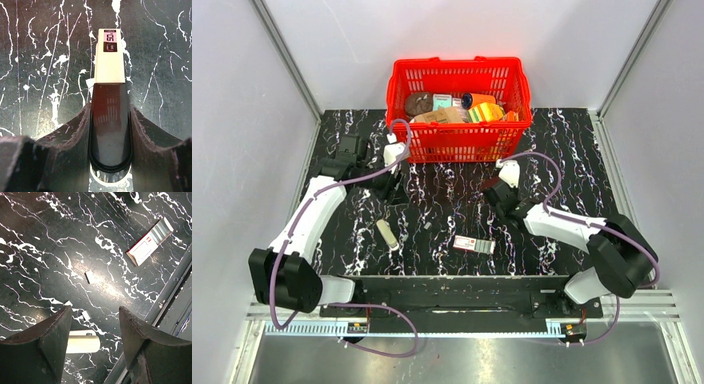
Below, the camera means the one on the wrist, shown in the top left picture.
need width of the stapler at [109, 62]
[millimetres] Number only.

28

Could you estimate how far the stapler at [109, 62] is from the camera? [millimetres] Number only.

162

